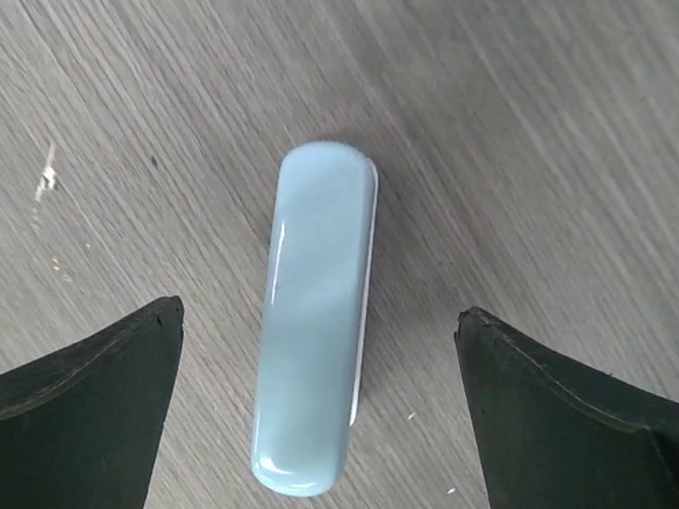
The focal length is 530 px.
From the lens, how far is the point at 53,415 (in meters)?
0.08

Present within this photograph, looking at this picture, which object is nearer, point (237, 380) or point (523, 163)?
point (523, 163)

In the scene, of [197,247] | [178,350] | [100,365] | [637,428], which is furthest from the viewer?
[197,247]

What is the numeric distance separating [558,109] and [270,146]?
99mm

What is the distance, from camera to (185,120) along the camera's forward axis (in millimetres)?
192

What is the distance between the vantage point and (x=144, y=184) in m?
0.20

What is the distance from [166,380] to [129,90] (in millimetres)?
113

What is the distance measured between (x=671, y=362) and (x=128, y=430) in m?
0.18

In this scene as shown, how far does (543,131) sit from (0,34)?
0.20 metres

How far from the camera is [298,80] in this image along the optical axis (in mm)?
184

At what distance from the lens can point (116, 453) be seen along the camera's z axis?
0.10 meters

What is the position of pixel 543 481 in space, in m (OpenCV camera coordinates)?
(0.035, 0.038, 0.091)

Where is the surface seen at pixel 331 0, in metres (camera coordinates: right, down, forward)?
(-0.003, -0.086, 0.178)

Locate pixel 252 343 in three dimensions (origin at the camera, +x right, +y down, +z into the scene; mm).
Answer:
(-34, 34, 206)

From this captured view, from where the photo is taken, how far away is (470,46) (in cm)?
17.6

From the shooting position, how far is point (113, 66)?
0.19 m

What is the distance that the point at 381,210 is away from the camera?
19.0 cm

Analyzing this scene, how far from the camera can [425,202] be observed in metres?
0.19

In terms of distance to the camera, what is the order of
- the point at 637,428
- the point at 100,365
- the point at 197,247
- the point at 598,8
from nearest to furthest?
the point at 637,428 → the point at 100,365 → the point at 598,8 → the point at 197,247

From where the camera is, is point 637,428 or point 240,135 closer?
point 637,428

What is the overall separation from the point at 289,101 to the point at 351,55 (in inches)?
1.05

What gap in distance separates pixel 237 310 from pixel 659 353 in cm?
15.3
